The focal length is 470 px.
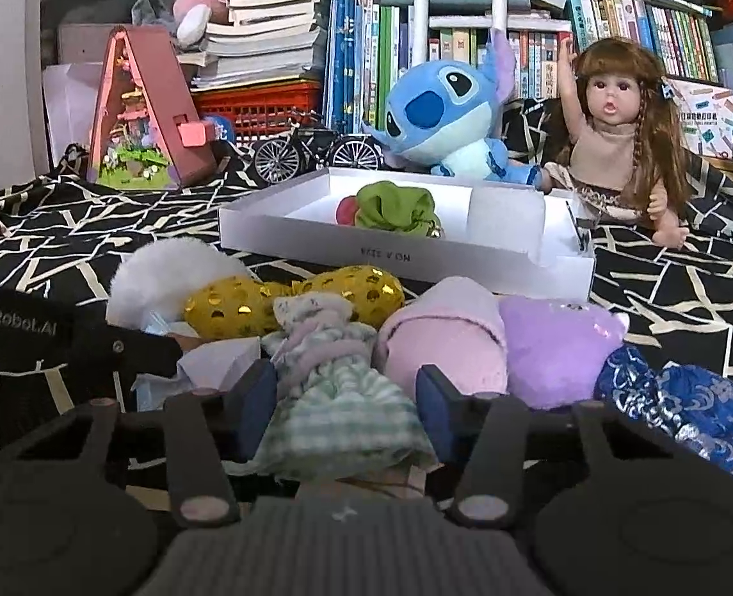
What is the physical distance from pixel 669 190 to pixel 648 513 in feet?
1.64

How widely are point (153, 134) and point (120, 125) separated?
7.9 centimetres

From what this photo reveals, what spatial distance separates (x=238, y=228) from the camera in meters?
0.38

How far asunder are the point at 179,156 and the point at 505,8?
0.49 metres

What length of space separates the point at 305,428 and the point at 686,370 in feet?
0.55

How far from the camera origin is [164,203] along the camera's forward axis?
1.757 ft

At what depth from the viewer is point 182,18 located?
64.8 cm

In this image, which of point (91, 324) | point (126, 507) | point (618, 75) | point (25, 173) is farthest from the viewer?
point (25, 173)

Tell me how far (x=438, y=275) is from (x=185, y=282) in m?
0.17

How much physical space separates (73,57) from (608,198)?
0.83 meters

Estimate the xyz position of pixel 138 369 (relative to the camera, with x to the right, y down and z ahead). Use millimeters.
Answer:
(-92, 30, 177)

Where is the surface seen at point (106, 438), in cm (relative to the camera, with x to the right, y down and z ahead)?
(-4.4, 2.5, 7.1)

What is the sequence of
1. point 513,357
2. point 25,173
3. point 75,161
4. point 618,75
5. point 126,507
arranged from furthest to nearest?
point 75,161 → point 25,173 → point 618,75 → point 513,357 → point 126,507

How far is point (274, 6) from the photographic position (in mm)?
623

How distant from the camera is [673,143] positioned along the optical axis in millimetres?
419

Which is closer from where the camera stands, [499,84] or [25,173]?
[499,84]

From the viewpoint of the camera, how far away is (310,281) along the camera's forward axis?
0.23m

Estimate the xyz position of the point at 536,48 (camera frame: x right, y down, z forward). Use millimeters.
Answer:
(238, -335, 560)

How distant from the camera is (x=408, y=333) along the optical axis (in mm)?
194

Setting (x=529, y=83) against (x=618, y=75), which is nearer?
(x=618, y=75)

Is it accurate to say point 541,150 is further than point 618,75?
Yes

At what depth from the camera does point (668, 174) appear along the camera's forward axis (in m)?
0.43

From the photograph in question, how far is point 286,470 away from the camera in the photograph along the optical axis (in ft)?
0.46
